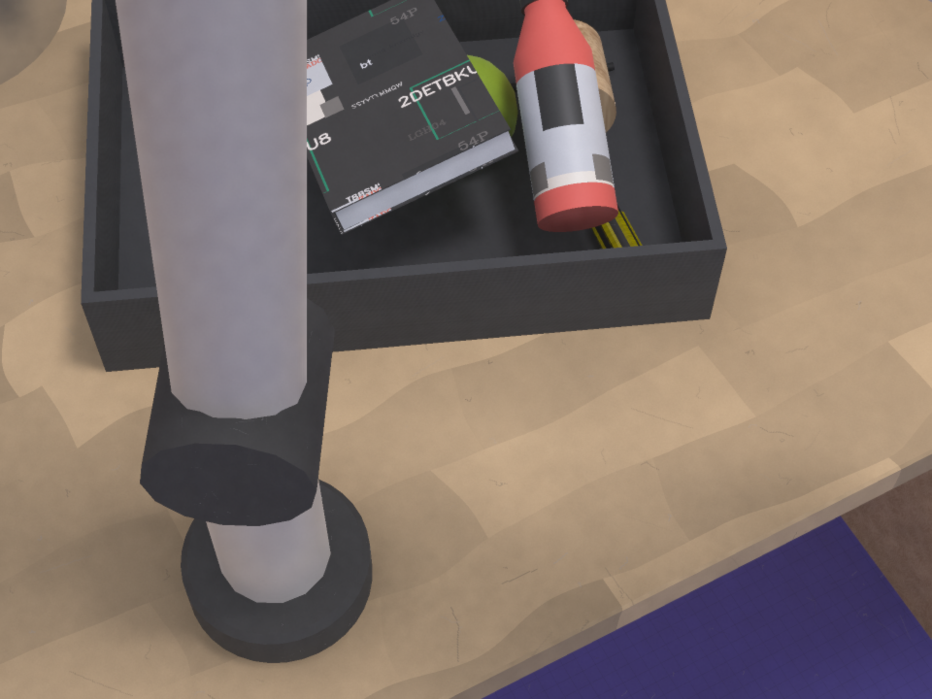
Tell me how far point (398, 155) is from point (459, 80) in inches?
2.67

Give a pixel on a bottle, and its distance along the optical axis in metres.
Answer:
(562, 120), 0.925 metres

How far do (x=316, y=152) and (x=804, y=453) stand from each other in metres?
0.347

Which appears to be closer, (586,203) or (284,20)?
(284,20)

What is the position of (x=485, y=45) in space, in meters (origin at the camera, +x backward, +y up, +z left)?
(-1.097, 0.218, -0.014)

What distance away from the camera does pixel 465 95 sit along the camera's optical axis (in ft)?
3.057

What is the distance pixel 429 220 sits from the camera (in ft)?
3.317

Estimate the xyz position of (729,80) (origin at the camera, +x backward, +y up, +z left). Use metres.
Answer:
(-1.084, 0.190, -0.186)

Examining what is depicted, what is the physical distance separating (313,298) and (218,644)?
207mm

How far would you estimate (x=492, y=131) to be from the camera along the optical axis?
0.904 meters

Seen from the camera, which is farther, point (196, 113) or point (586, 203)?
point (586, 203)

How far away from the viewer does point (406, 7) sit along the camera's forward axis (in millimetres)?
1007

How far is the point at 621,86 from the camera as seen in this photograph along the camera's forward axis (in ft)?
3.529

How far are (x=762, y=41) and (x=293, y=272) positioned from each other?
0.610 m

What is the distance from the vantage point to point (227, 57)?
476 mm

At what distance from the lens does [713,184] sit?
3.386 ft

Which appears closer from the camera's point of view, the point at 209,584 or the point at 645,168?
the point at 209,584

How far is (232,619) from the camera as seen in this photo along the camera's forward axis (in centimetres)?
82.4
